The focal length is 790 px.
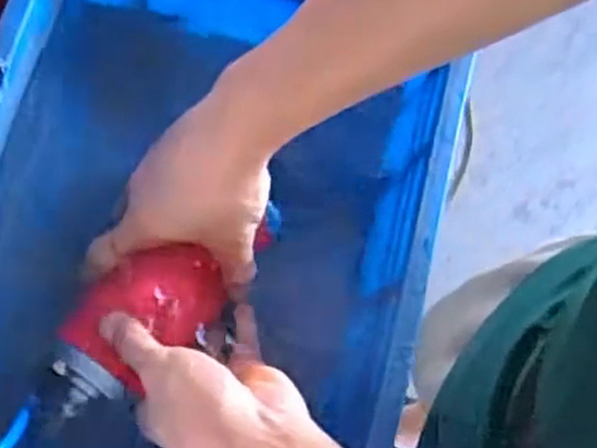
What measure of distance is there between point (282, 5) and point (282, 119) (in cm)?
17.0

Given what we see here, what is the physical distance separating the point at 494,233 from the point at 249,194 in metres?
1.07

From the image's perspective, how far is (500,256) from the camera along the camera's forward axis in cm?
146.0

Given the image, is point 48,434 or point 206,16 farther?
point 206,16

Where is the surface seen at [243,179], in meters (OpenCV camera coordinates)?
(-0.033, -0.025, 0.459)

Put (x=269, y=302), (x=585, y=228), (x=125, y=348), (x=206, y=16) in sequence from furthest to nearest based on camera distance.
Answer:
(x=585, y=228), (x=206, y=16), (x=269, y=302), (x=125, y=348)

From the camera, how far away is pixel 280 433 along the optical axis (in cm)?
41.1

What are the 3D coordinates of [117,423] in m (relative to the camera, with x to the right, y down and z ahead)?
(-0.115, 0.127, 0.486)

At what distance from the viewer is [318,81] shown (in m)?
0.42

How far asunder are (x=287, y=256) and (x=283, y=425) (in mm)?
150

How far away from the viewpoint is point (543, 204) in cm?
150.0

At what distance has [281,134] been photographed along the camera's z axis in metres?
0.44

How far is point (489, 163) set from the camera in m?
1.52

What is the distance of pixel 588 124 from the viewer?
5.102 ft

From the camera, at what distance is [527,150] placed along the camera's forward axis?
5.046 feet

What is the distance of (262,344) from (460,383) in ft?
0.42

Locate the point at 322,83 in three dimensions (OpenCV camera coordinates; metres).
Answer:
(0.011, -0.074, 0.426)

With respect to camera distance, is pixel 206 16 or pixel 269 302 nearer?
pixel 269 302

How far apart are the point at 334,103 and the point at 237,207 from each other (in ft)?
0.29

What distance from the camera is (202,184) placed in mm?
459

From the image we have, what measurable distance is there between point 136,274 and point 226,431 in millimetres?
139

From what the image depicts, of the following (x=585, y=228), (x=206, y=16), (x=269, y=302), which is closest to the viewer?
(x=269, y=302)
